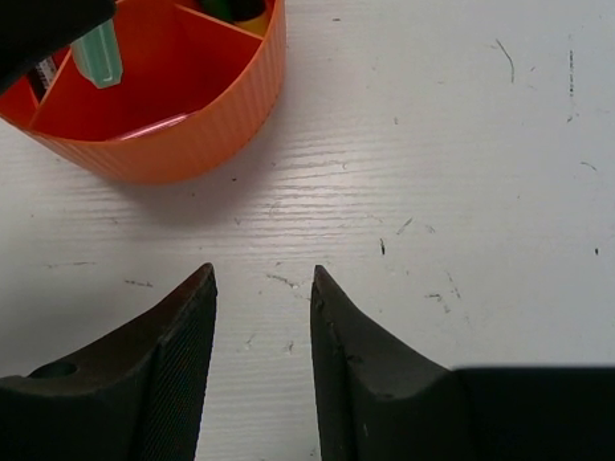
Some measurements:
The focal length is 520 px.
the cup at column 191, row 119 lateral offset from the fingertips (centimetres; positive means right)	-3.1
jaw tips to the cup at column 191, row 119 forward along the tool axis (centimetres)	7.9
